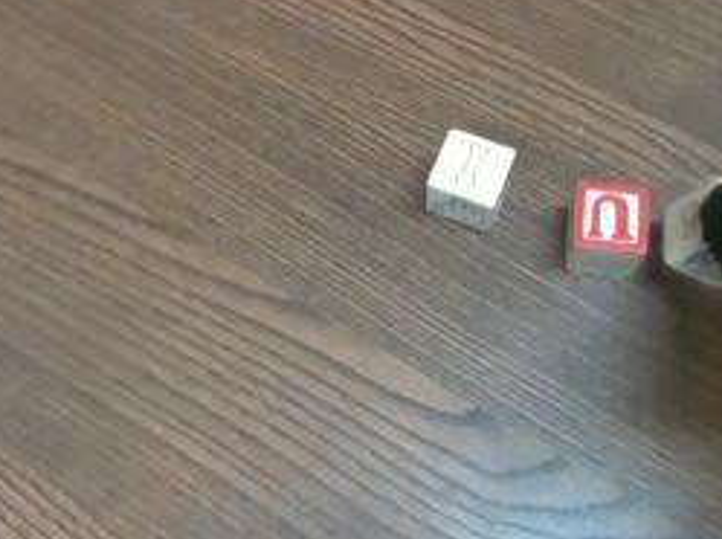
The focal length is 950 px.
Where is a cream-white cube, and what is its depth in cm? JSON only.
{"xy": [465, 189], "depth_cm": 39.6}
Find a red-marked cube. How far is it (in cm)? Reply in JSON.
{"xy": [613, 207], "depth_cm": 39.0}
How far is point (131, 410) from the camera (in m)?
0.396
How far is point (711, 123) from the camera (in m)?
0.437
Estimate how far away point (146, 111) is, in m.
0.448
